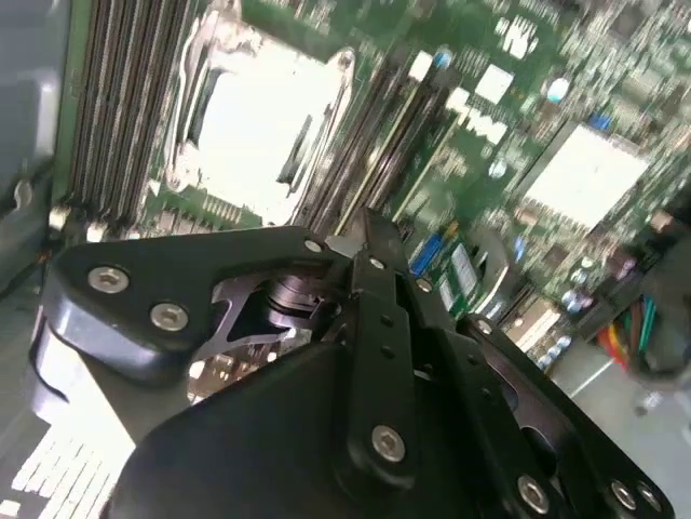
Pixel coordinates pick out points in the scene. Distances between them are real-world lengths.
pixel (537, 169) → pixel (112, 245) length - 0.20 m
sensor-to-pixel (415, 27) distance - 0.19 m
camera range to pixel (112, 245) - 0.08 m
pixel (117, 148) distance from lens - 0.22 m
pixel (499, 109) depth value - 0.20 m
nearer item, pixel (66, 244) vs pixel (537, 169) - Pixel (537, 169)
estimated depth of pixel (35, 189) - 0.22 m
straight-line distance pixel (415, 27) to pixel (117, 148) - 0.16 m
